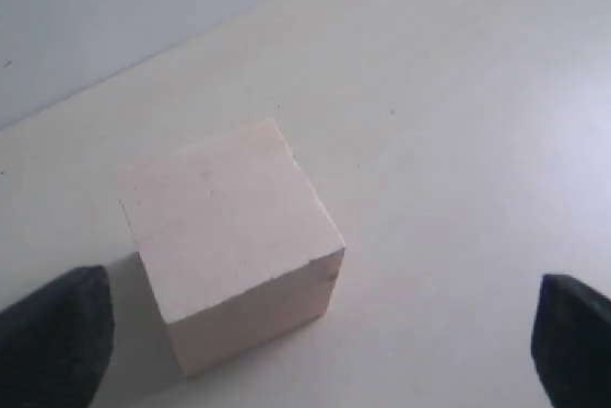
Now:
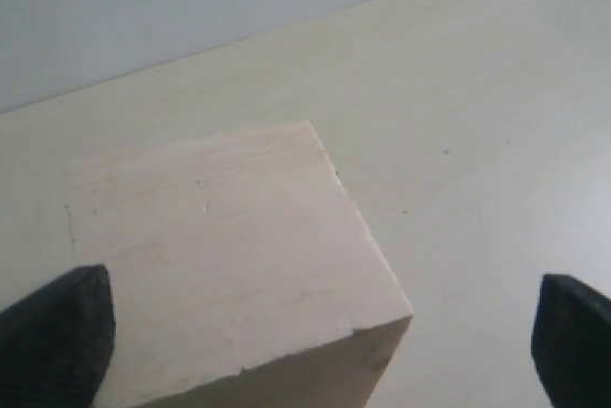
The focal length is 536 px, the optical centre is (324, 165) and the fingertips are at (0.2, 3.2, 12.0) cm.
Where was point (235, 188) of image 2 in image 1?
[226, 176]
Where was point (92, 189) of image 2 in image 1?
[134, 187]
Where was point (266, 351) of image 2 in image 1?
[257, 278]
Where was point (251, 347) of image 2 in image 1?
[249, 277]
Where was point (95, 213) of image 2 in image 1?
[139, 204]
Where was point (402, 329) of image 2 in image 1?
[342, 255]
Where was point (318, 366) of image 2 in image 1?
[292, 283]
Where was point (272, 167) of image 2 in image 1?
[250, 158]
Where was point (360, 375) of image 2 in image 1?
[321, 285]
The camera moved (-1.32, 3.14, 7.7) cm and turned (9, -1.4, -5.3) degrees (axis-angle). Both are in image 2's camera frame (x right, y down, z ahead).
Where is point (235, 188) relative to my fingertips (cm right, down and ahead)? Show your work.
In image 1: (226, 176)
Lens distortion: small
Corrected for the turn = (226, 176) rotated by (-9, 1.4, 5.3) degrees = (234, 252)
Disparity in y = 252 - 188 = 64 px
Pixels from centre = 252 - 165 = 87 px
Depth = (focal length · move down - pixels from centre · move ahead) / disparity = (536 · 3.14 - 87 · 7.7) / 64 = (1683.04 - 669.9) / 64 = 1013.14 / 64 = 15.8 cm
Right of the camera = (x - centre x) · depth / focal length = (235 - 324) · 15.8 / 536 = -2.6 cm
Down from the camera = (y - centre y) · depth / focal length = (188 - 165) · 15.8 / 536 = 0.7 cm
From the fingertips = (right, down, depth) - fingertips = (-2.6, 0.7, 15.8) - (0.2, 3.2, 12.0) = (-2.8, -2.5, 3.8) cm
Between the fingers? no
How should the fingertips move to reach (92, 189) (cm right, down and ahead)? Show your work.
In image 1: (134, 187)
Lens distortion: small
Corrected for the turn = (134, 187) rotated by (-9, 1.4, 5.3) degrees = (141, 255)
Disparity in y = 255 - 189 = 66 px
Pixels from centre = 255 - 165 = 90 px
Depth = (focal length · move down - pixels from centre · move ahead) / disparity = (536 · 3.14 - 90 · 7.7) / 66 = (1683.04 - 693) / 66 = 990.04 / 66 = 15.0 cm
Right of the camera = (x - centre x) · depth / focal length = (92 - 324) · 15.0 / 536 = -6.5 cm
Down from the camera = (y - centre y) · depth / focal length = (189 - 165) · 15.0 / 536 = 0.7 cm
From the fingertips = (right, down, depth) - fingertips = (-6.5, 0.7, 15.0) - (0.2, 3.2, 12.0) = (-6.7, -2.5, 3.0) cm
Between the fingers? no
